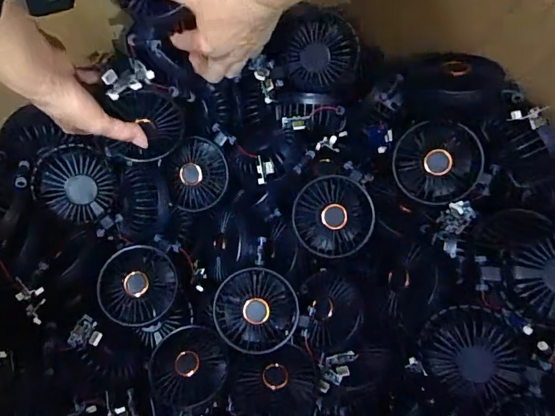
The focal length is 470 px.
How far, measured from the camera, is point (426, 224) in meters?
0.526

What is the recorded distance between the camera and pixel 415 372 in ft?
1.809

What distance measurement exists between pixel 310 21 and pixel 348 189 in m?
0.189

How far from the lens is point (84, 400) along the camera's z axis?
1.573ft

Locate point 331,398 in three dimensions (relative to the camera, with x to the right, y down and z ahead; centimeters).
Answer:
(6.2, 22.0, 55.3)

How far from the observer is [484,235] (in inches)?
20.13

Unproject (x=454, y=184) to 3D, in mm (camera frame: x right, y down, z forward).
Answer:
(187, -25, 517)

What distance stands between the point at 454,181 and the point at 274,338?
25.7cm

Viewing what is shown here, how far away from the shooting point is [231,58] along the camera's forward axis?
0.441 m

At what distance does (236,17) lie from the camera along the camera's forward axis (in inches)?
15.14

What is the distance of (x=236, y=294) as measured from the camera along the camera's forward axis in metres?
0.520

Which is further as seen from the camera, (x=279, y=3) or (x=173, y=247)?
(x=173, y=247)

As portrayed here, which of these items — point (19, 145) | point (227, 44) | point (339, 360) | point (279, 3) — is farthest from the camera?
point (339, 360)

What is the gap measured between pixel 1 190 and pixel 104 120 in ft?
0.410

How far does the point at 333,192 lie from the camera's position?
547 millimetres

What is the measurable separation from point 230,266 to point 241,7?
0.275 m

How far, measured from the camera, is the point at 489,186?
0.516 meters

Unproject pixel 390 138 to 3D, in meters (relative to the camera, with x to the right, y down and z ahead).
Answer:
(0.126, -0.078, 0.542)

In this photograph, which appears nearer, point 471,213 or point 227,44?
point 227,44

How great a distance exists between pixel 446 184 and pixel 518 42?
150 mm

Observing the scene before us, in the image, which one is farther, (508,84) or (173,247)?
(173,247)

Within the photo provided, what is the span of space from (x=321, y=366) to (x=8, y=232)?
0.351 metres

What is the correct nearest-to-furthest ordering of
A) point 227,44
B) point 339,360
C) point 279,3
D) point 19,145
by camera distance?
point 279,3 → point 227,44 → point 19,145 → point 339,360
